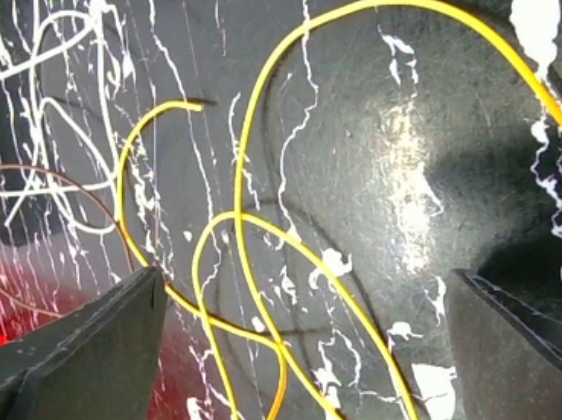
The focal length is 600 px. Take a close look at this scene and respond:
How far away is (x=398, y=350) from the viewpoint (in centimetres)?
17.7

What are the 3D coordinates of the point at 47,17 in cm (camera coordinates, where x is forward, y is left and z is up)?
(28.9, 11.2, 9.3)

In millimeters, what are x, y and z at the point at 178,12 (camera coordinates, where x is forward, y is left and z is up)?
(210, 36, 69)

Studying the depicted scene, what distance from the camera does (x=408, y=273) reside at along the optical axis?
165 mm

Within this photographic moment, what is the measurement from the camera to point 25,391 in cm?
7.9

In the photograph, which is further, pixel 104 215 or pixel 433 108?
pixel 104 215

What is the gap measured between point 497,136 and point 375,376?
0.090 meters

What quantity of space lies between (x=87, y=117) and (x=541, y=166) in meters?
0.221

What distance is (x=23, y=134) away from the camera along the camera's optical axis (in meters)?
0.359

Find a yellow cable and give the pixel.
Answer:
[430,5]

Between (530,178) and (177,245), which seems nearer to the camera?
(530,178)

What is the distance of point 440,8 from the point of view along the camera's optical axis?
0.133 m

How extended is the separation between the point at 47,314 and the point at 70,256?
0.088 meters

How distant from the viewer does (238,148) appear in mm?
207

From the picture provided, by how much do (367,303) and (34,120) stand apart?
240 millimetres

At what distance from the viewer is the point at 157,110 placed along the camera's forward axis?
0.236m

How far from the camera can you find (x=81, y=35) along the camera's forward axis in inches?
10.59

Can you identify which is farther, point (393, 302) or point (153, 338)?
point (393, 302)
